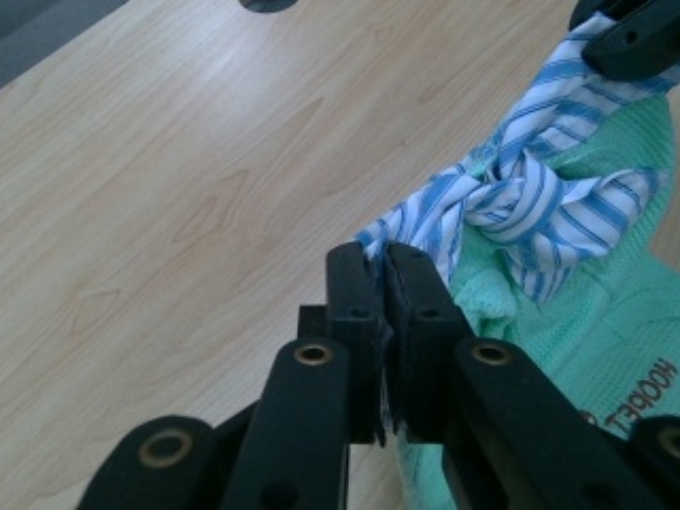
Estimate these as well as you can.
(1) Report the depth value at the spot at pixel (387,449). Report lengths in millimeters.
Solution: Approximately 205 mm.
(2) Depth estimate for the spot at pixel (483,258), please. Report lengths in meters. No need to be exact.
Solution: Approximately 0.12 m.
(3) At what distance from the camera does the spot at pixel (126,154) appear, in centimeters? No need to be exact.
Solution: Approximately 28 cm.
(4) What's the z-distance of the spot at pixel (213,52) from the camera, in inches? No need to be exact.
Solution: Approximately 13 in.
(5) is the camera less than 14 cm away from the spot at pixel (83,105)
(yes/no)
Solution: No.
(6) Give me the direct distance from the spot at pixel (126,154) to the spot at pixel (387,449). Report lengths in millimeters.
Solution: Approximately 228 mm.
